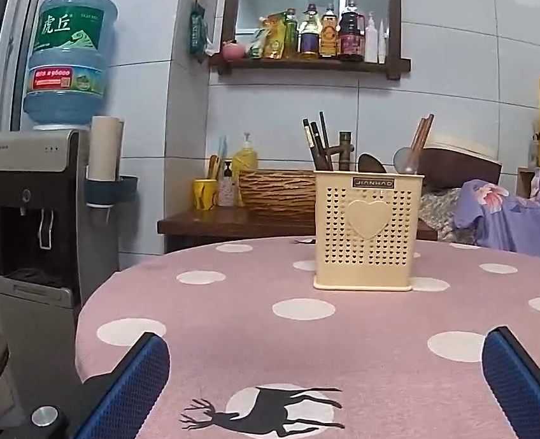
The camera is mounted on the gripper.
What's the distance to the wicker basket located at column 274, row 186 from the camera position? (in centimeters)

Looks like 108.9 centimeters.

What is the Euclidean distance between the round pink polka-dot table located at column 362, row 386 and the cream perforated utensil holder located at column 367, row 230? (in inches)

I get 10.0 inches.

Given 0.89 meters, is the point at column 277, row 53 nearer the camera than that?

Nope

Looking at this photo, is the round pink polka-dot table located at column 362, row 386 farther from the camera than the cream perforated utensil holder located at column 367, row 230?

Nope

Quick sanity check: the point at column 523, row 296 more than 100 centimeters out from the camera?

Nope

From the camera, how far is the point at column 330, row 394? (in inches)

Around 10.2 inches.

